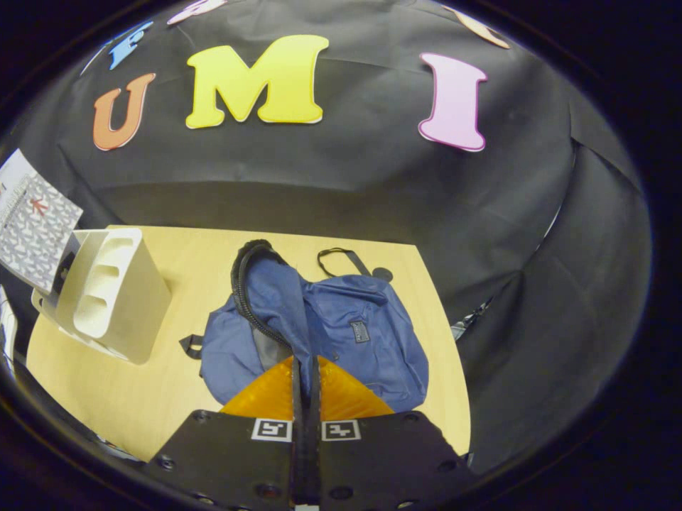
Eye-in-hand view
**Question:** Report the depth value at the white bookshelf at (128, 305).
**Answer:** The camera is 0.25 meters from the white bookshelf at (128, 305).

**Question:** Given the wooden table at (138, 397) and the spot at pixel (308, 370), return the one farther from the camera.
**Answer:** That's the wooden table at (138, 397).

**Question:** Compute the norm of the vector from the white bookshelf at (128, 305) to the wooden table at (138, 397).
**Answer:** I get 0.20 meters.

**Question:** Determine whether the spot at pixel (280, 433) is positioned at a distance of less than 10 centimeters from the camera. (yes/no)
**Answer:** yes

